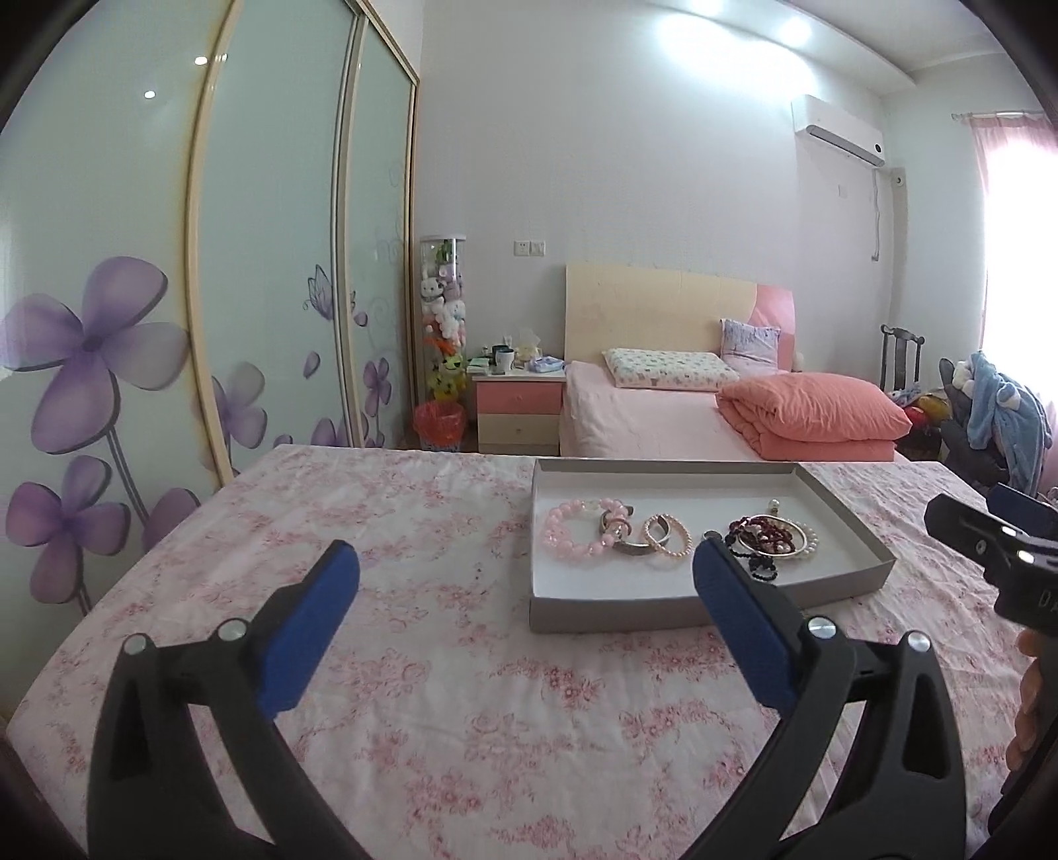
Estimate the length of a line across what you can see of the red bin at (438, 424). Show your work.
Real span ~ 26.9 cm
Edge pixels: (412, 425), (465, 425)
Span in pixels = 465 - 412 = 53 px
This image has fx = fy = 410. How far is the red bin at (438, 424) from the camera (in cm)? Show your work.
Distance from the camera = focal length * real span / span in pixels = 410 * 26.9 / 53 = 208.1 cm
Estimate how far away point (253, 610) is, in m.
0.24
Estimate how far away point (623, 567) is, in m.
0.31
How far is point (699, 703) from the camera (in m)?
0.19
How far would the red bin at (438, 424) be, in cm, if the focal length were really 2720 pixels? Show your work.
Distance from the camera = focal length * real span / span in pixels = 2720 * 26.9 / 53 = 1380.5 cm
